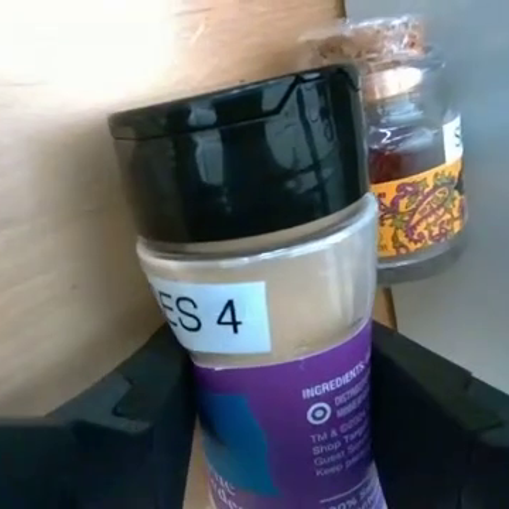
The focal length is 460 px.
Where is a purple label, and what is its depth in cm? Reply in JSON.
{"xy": [283, 410], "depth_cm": 7.4}
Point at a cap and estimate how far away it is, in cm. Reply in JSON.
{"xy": [242, 163], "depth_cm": 6.1}
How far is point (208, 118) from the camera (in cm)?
6.1
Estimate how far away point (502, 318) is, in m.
0.127
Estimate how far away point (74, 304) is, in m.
0.093
